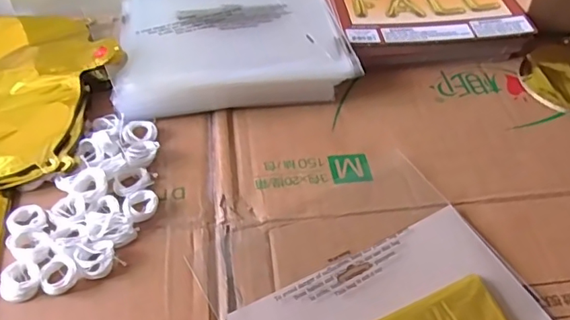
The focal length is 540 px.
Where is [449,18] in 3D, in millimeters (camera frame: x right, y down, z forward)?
(173, -149, 576)

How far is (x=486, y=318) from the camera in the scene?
36.1 centimetres

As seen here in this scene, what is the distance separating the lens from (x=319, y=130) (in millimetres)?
500

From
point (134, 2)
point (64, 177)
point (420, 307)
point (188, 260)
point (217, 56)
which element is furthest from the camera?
point (134, 2)

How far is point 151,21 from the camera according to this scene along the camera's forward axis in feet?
1.901

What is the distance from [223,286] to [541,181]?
0.279m

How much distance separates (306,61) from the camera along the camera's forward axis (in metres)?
0.525

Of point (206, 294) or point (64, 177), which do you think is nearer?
point (206, 294)

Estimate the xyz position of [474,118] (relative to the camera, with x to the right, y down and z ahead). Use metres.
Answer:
(0.176, -0.038, 0.508)

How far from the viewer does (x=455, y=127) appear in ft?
1.641

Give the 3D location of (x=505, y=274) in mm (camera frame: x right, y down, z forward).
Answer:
(157, 82, 387)

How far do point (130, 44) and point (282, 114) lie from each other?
0.574 ft

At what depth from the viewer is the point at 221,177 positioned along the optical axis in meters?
0.460

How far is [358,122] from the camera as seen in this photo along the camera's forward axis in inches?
19.93

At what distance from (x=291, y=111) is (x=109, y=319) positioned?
0.826ft

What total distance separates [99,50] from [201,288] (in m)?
0.278

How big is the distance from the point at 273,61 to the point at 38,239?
26.4 centimetres

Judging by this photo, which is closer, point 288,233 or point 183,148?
point 288,233

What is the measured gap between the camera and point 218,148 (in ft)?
1.596

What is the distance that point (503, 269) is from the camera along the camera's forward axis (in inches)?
15.36

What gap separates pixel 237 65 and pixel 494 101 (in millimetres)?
250

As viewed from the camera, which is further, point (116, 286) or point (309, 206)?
point (309, 206)

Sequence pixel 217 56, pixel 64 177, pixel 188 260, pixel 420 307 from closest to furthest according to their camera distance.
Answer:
pixel 420 307, pixel 188 260, pixel 64 177, pixel 217 56
